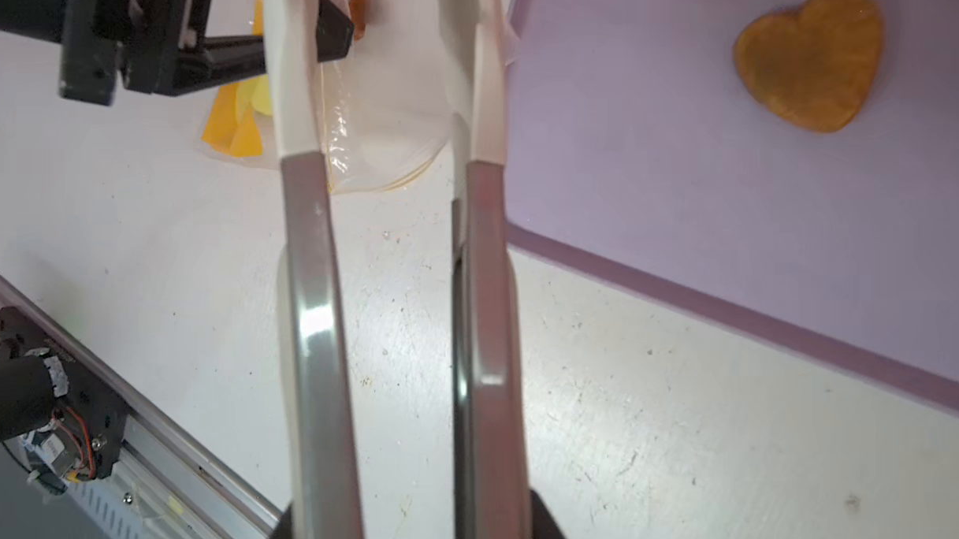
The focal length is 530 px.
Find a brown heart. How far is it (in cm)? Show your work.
Location: (810, 52)
Edges: (795, 11), (845, 125)
Size in pixels = sqrt((845 - 795)**2 + (125 - 11)**2) = 124 px
True size ~ 4.9 cm
Distance from the camera = focal length * true size / size in pixels = 530 * 4.9 / 124 = 20.9 cm
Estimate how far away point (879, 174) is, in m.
0.216
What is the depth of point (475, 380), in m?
0.073
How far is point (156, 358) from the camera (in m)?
0.428
